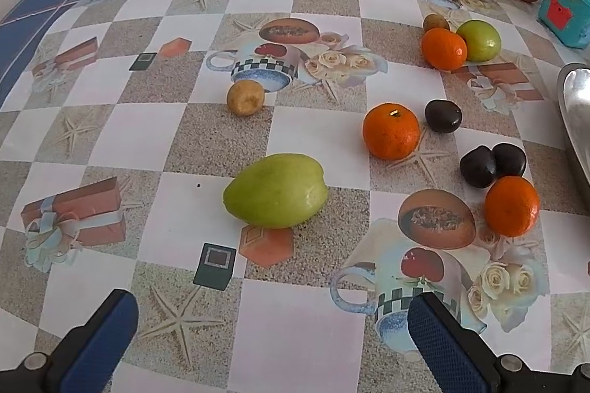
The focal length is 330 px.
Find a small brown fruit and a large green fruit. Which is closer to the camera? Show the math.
Small brown fruit: pixel (245, 97), depth ≈ 20.6 cm
Large green fruit: pixel (280, 190), depth ≈ 15.7 cm
Comparison: 15.7 < 20.6
Closer to the camera: large green fruit
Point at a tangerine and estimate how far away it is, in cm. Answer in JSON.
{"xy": [389, 128], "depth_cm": 17.5}
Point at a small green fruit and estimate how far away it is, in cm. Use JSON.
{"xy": [481, 37], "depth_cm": 20.9}
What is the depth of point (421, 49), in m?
0.227
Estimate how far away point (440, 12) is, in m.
0.270
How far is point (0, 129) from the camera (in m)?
0.249
